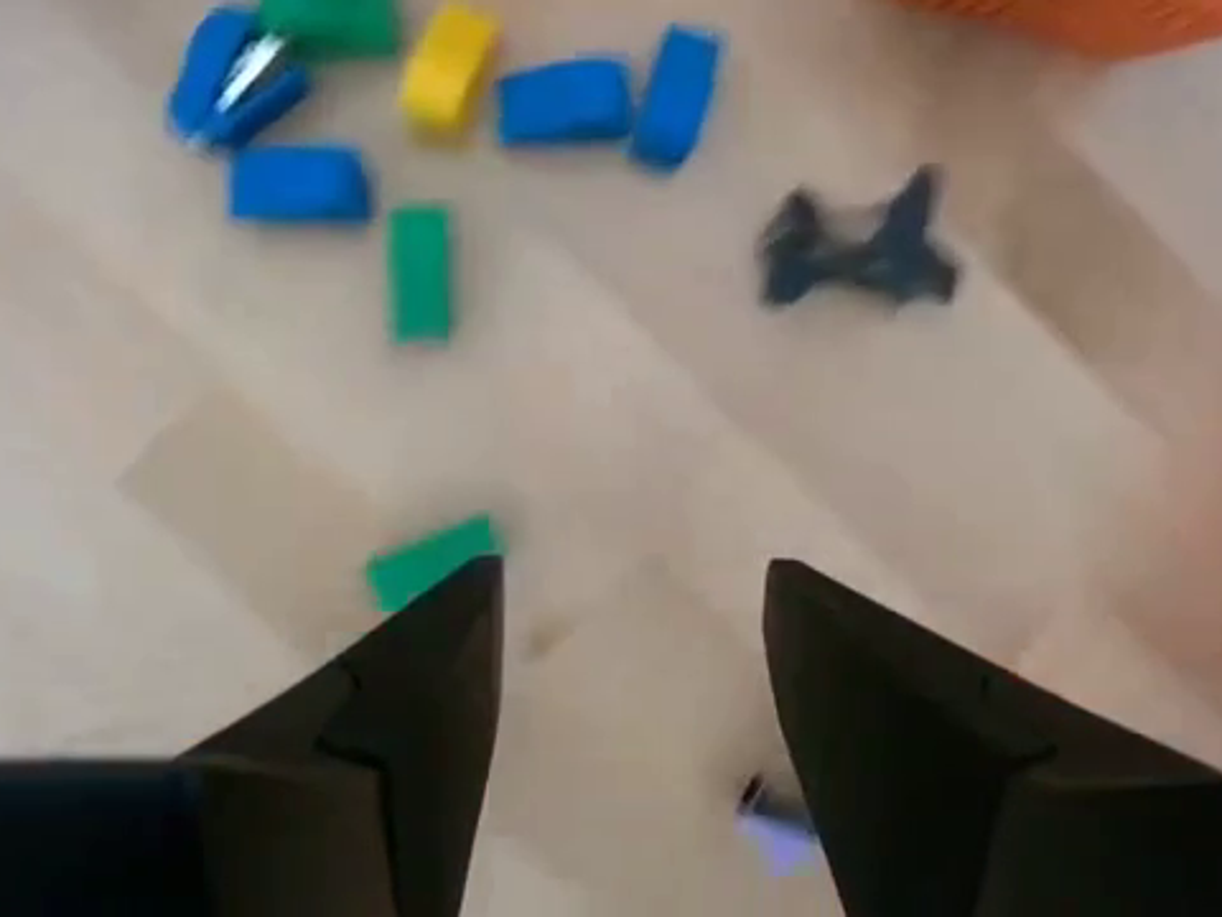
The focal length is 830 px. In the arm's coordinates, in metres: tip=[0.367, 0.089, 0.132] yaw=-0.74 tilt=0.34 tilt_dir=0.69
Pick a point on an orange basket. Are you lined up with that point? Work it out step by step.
Orange basket: pixel (1134, 36)
Spot straight below the gripper: (580, 508)
Offset right in the image: about 0.163 m
Offset up in the image: about 0.140 m
Image right, in the arm's axes = (cos(yaw), sin(yaw)) = (cos(-0.74), sin(-0.74)) = (0.738, -0.674)
Image up, in the arm's axes = (-sin(yaw), cos(yaw)) = (0.674, 0.738)
Move = offset right * image right + offset up * image up = 0.163 * (0.738, -0.674) + 0.140 * (0.674, 0.738) = (0.215, -0.007) m
Goal = tip + move = (0.367, 0.089) + (0.215, -0.007) = (0.582, 0.082) m
Length of the move = sqrt(0.215^2 + (-0.007)^2) = 0.215 m
Lined up (within 0.02 m)? 0.215 >= 0.02, so no
